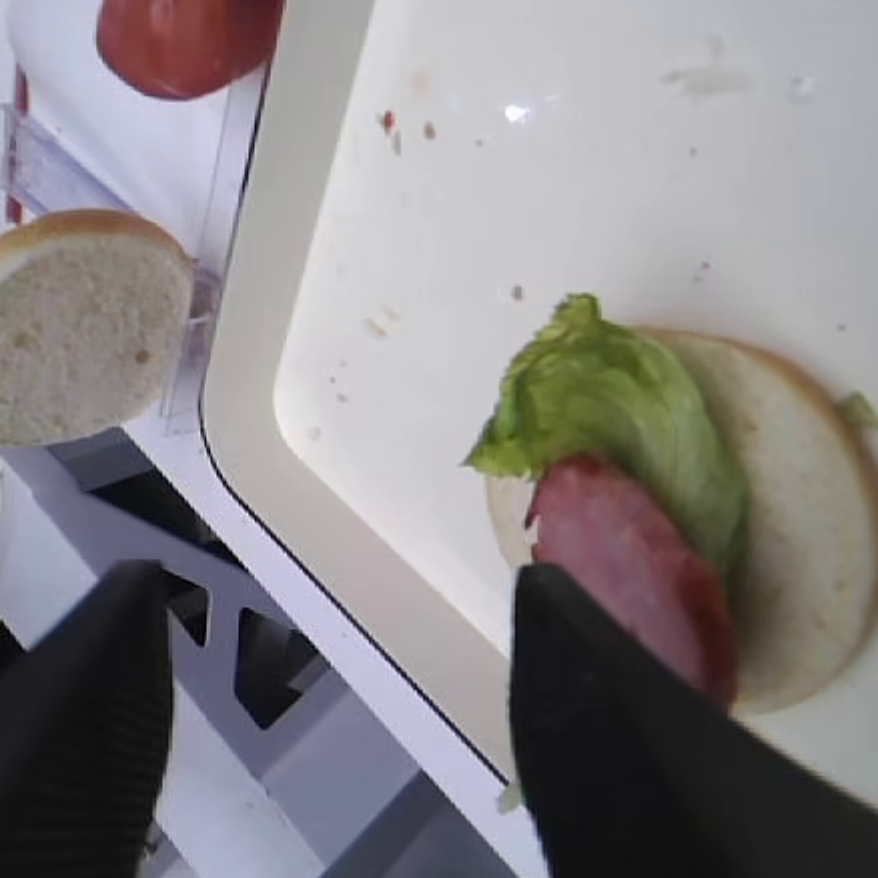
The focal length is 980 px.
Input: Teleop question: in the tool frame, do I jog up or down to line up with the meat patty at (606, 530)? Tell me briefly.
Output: Move down.
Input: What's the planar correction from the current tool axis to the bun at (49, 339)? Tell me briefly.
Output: Go 0.093 metres to the left and 0.033 metres down.
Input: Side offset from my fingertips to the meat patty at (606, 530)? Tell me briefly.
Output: Probably 0.055 metres to the right.
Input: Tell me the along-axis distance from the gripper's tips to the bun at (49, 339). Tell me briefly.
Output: That'd be 0.197 metres.
